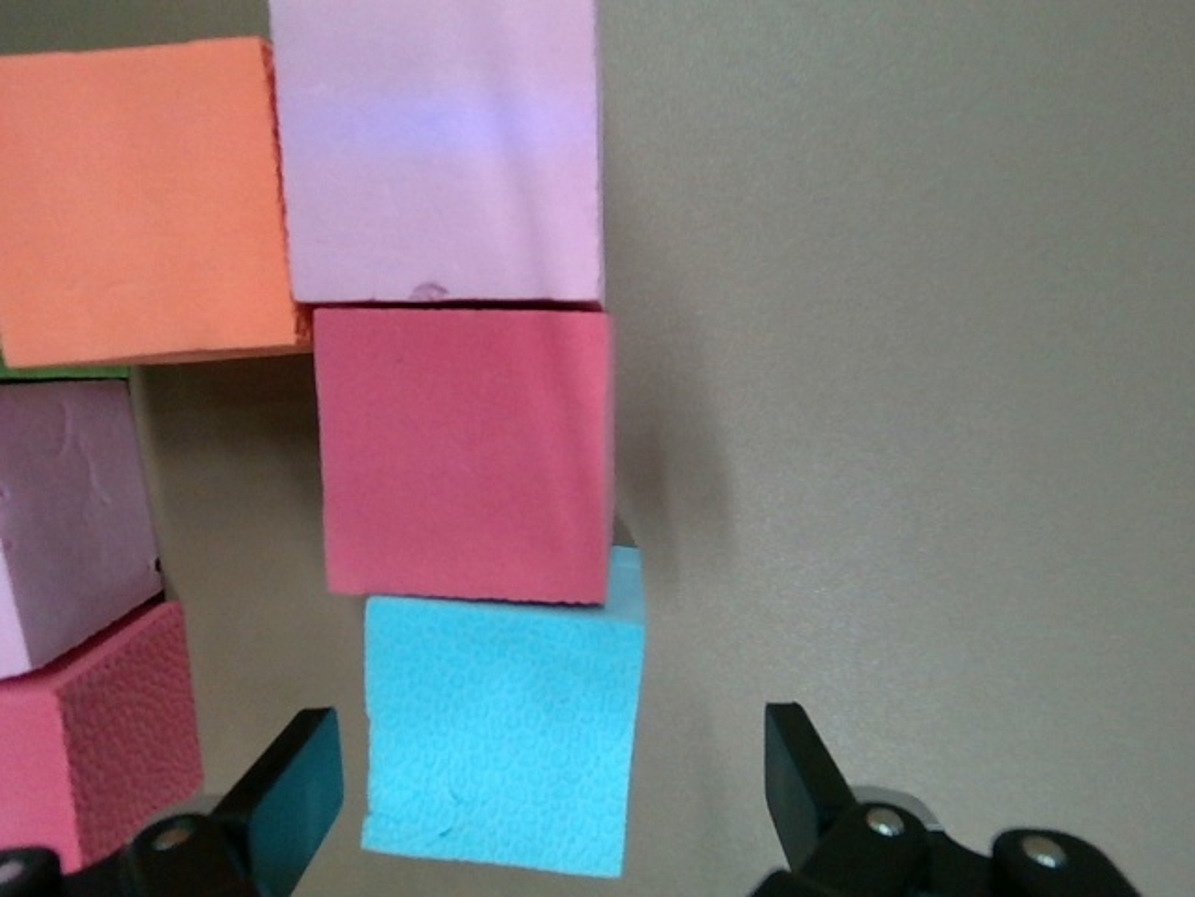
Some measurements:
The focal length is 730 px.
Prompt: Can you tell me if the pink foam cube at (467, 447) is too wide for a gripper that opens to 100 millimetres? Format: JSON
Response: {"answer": false}

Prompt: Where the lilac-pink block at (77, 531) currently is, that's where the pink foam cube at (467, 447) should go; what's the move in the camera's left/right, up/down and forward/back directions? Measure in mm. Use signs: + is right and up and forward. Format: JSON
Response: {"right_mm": -104, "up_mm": -21, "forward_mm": 33}

